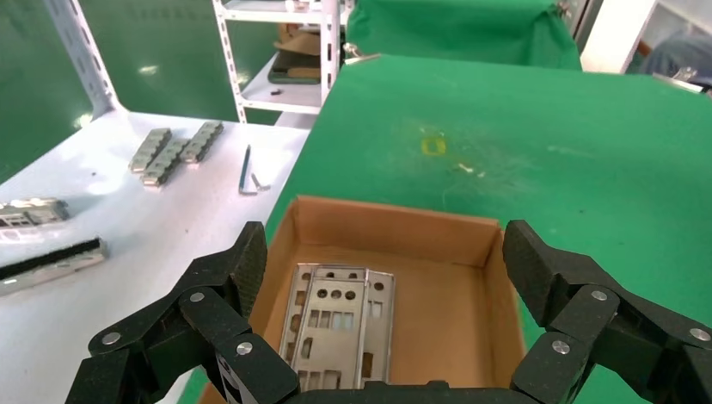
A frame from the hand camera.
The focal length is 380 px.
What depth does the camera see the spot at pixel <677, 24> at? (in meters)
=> 2.776 meters
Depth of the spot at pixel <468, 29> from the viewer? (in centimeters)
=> 111.2 centimeters
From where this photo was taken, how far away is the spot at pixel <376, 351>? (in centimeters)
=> 27.1 centimeters
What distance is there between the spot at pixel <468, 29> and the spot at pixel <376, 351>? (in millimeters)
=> 1092 millimeters
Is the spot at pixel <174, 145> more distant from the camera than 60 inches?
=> nope
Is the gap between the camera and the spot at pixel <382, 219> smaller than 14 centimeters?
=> nope
